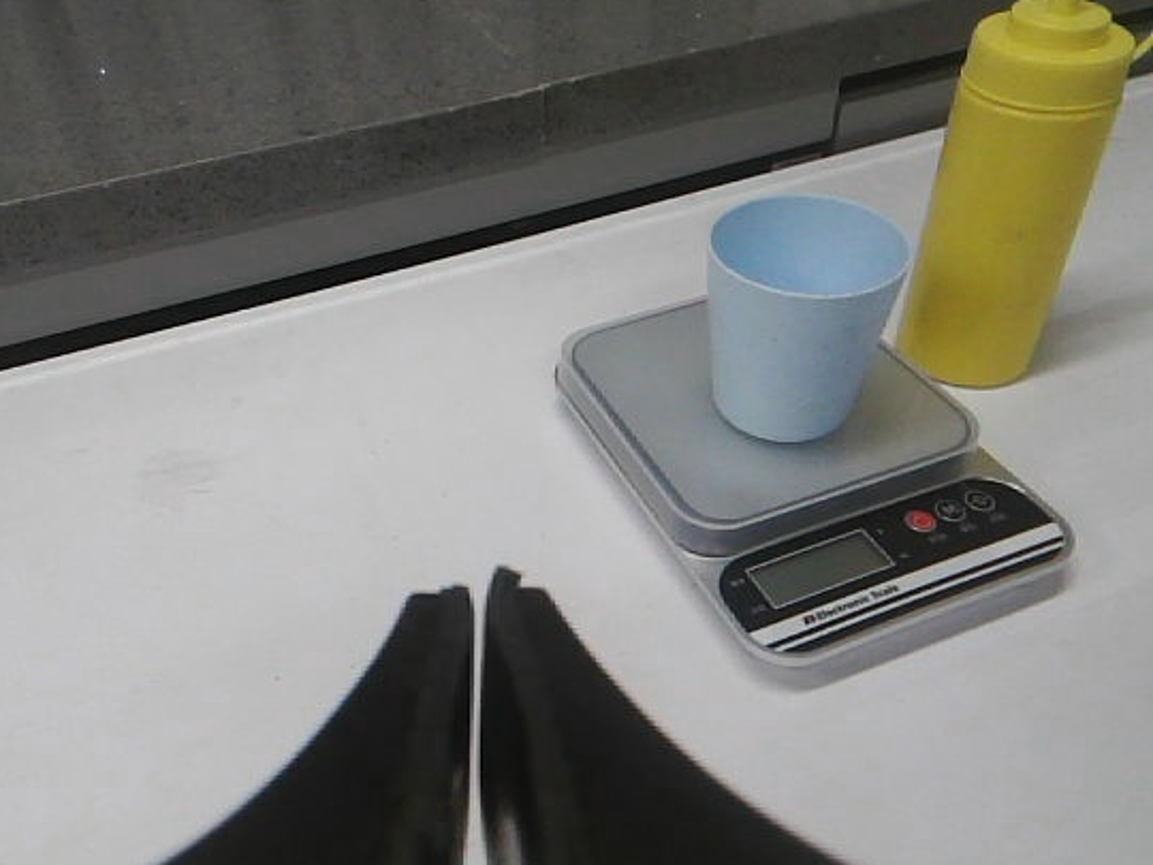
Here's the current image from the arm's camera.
More than 20 cm wide: is that true of the cup located at column 803, row 312? Return a boolean. false
longest dimension the cup located at column 803, row 312
In centimetres, please. around 10.1 cm
Estimate the camera's range to the scale located at column 814, row 466. In centimetres, please. 43.5 cm.
What's the camera depth reading for the bottle located at column 1015, row 186 (centimetres)? The depth is 44.1 cm.
